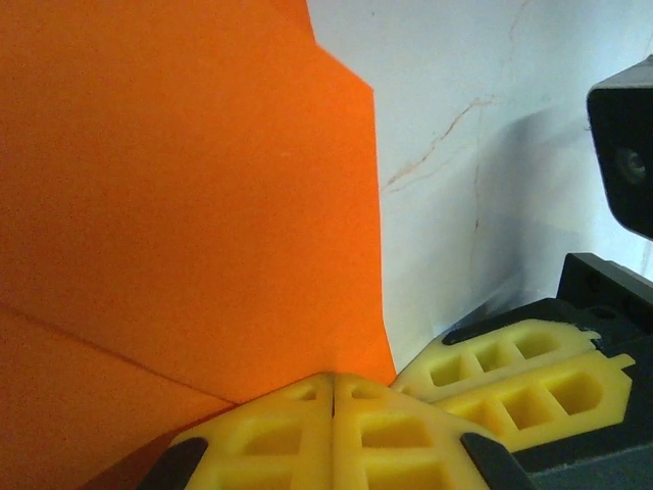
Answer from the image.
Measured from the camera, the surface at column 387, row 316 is 10 cm away.
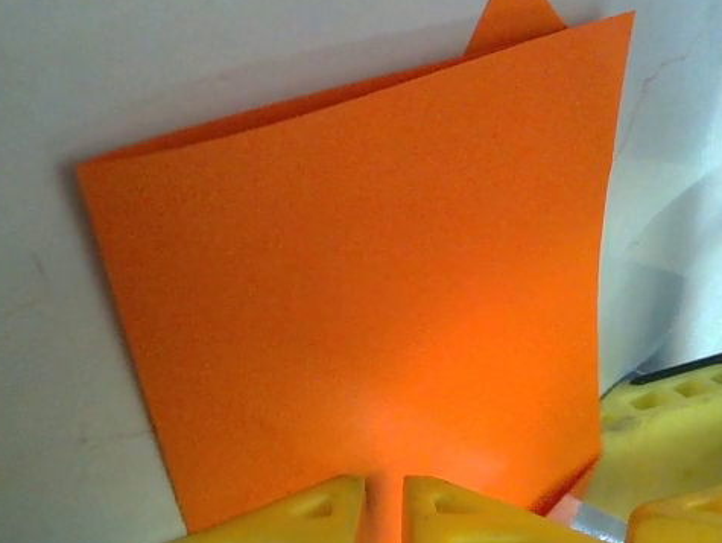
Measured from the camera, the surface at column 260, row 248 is 7 cm away.
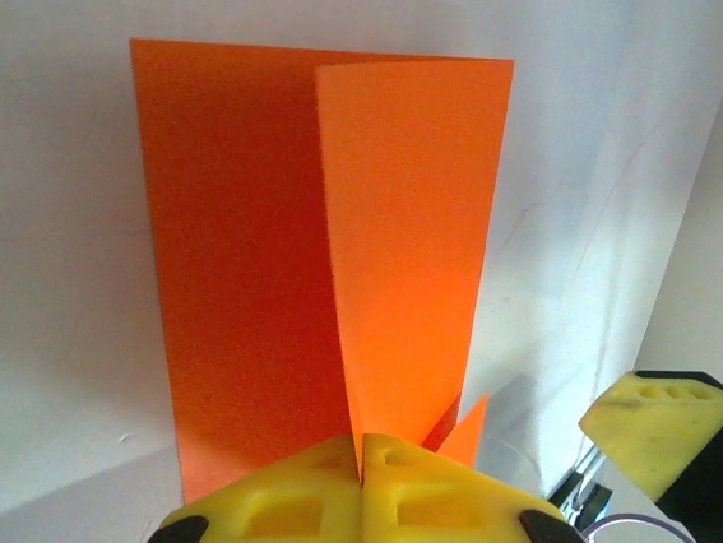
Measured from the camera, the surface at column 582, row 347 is 36 cm away.
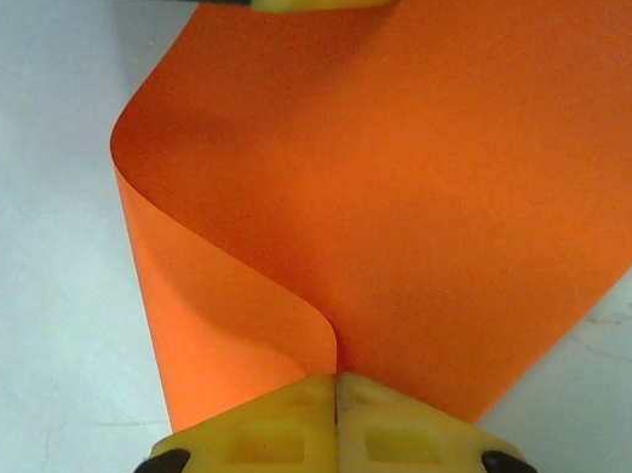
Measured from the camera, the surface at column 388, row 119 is 9 cm away.
